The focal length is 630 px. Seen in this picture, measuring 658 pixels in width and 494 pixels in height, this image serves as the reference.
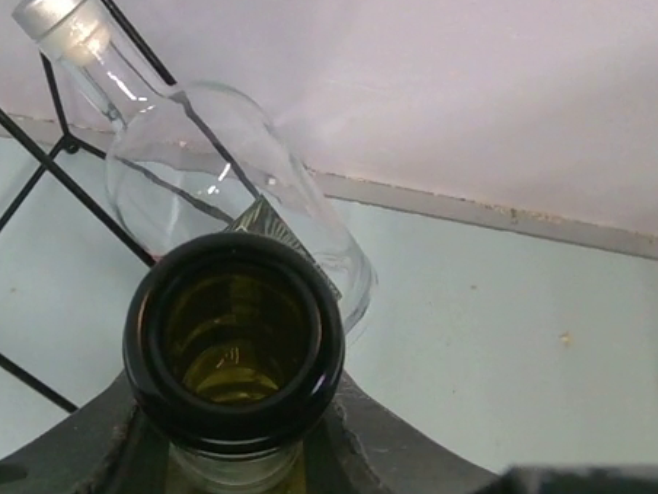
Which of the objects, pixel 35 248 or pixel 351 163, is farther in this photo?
pixel 351 163

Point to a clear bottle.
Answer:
(213, 177)

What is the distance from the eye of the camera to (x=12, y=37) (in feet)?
1.290

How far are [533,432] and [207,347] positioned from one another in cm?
36.1

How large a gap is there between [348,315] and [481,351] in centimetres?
14.3

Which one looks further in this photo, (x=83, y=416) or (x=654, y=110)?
(x=654, y=110)

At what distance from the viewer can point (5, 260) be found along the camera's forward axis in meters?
0.392

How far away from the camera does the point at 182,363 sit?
11.7 cm

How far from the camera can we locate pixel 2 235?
400 millimetres

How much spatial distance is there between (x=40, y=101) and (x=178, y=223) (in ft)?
0.768

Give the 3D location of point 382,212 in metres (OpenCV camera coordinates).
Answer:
(0.038, -0.026, 0.482)

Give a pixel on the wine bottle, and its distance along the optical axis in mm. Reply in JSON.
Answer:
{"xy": [235, 344], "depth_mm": 123}

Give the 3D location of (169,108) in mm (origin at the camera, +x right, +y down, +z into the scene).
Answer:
(-74, -64, 287)

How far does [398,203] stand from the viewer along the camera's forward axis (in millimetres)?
498

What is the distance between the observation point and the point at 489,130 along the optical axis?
44.8 centimetres

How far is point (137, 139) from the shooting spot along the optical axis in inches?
11.19

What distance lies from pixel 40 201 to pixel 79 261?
2.15 inches

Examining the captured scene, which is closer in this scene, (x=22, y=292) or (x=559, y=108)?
(x=22, y=292)

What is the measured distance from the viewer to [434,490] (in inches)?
2.60
